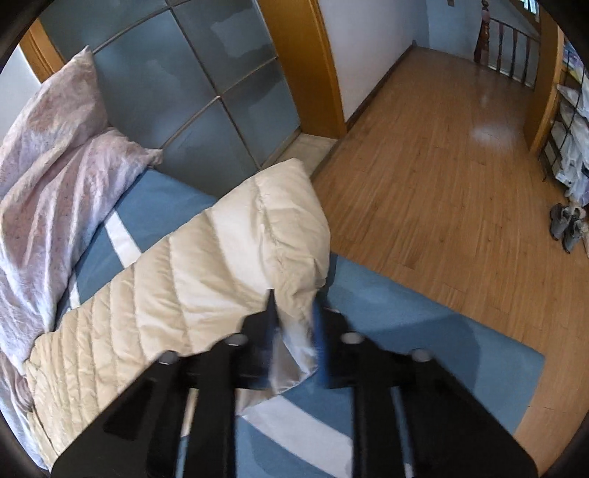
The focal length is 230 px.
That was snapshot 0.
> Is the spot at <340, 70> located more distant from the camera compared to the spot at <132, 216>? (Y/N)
Y.
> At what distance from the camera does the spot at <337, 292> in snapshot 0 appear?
~14.2 cm.
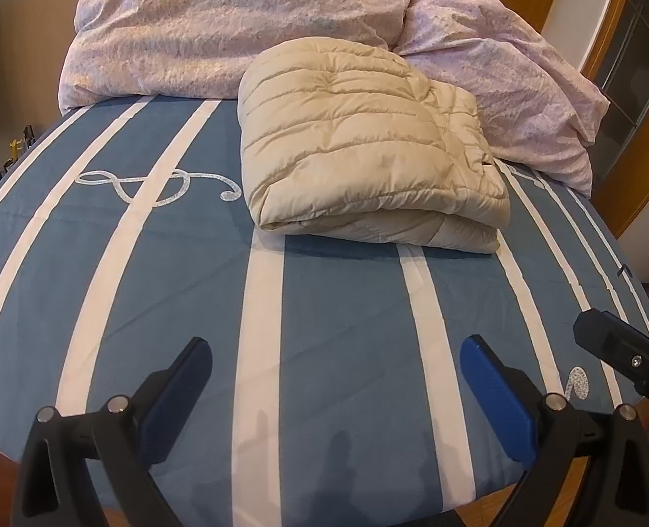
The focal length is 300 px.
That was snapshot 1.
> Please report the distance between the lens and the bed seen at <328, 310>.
~22.4 cm.
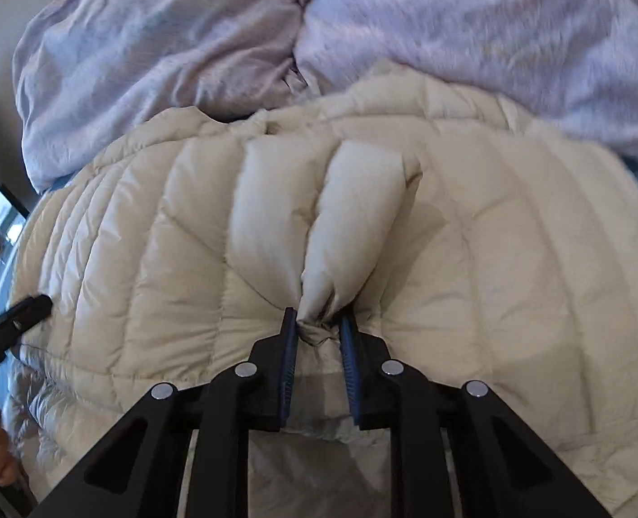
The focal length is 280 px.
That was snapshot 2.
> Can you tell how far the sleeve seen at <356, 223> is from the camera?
~10.1 cm.
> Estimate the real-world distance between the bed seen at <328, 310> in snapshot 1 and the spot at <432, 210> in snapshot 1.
~12.1 cm.
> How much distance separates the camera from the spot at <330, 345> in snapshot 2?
~11.1 cm.
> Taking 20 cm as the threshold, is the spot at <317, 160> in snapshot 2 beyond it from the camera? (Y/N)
N.
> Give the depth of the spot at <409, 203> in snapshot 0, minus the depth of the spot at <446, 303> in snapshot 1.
73.3 cm.
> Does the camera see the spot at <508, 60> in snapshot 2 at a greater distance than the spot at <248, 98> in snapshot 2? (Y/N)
N.
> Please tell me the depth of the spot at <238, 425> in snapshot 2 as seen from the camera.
~5.9 cm.
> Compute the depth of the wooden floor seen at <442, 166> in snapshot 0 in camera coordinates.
~104.0 cm.
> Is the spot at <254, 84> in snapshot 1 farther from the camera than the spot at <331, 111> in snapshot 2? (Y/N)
Y.
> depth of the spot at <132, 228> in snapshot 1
~23.2 cm.
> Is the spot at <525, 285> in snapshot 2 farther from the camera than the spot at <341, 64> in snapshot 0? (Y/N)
N.
